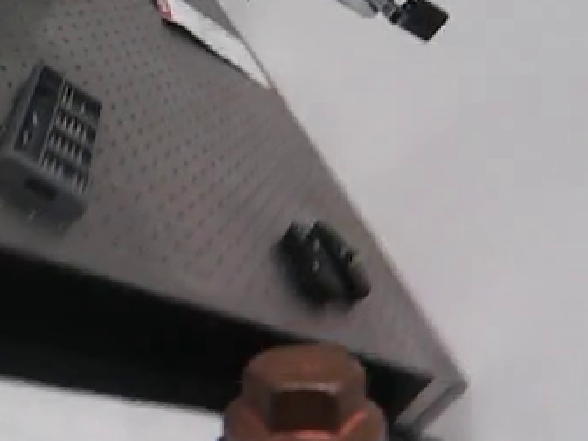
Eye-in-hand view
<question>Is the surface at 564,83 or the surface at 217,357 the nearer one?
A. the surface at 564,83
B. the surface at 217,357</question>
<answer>B.</answer>
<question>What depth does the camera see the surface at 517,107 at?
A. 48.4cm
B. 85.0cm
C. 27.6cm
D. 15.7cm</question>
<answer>B.</answer>
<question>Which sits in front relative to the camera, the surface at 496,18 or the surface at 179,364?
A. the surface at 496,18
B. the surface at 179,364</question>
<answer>B.</answer>
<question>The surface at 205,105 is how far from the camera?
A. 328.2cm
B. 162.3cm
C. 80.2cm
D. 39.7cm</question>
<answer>C.</answer>
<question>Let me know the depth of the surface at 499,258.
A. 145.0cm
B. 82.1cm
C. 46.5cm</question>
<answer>B.</answer>
